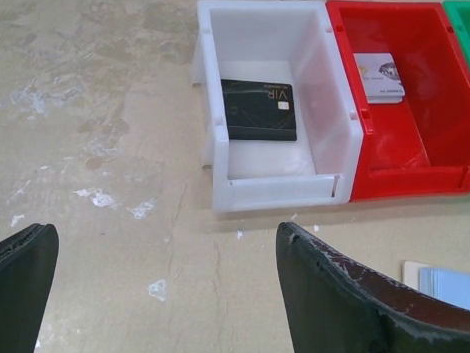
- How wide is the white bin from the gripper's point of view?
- Approximately 12.2 cm.
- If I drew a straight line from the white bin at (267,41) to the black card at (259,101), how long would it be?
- The distance is about 5.9 cm.
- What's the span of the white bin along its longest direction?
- Probably 18.4 cm.
